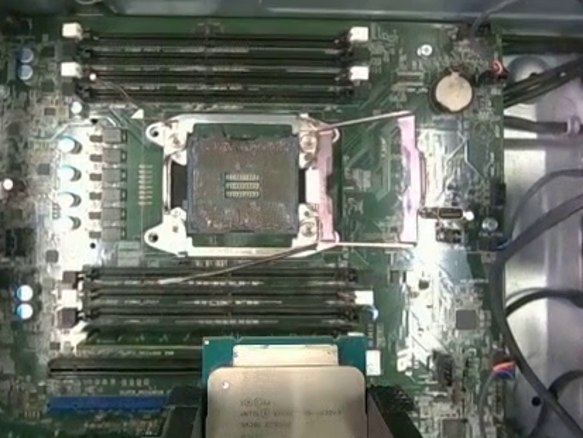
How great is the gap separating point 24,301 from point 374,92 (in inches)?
8.63

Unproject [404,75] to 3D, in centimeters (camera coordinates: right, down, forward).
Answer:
(6.2, -7.9, 30.9)

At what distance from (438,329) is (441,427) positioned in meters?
0.053

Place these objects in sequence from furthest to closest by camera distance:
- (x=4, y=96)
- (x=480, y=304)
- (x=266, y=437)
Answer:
1. (x=480, y=304)
2. (x=4, y=96)
3. (x=266, y=437)

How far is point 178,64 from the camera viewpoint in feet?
0.966

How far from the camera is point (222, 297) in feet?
0.977

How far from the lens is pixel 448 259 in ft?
1.024

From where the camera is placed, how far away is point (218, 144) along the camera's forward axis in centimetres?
29.6

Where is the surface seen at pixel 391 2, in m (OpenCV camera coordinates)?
(0.052, -0.112, 0.286)

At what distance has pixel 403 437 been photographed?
0.401 feet

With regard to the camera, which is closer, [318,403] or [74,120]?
[318,403]

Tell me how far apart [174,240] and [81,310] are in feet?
0.192

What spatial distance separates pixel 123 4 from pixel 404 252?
201 mm

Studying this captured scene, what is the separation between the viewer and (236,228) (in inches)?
11.72

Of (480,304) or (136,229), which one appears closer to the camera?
(136,229)

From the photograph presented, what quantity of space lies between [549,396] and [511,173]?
12.2 cm

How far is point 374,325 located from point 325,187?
80 mm

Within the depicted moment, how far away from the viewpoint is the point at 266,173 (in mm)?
298

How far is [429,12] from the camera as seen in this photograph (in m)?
0.300

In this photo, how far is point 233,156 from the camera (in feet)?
0.973

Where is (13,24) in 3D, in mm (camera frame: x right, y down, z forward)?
(-149, -104, 283)

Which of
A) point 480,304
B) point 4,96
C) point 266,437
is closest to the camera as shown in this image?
point 266,437
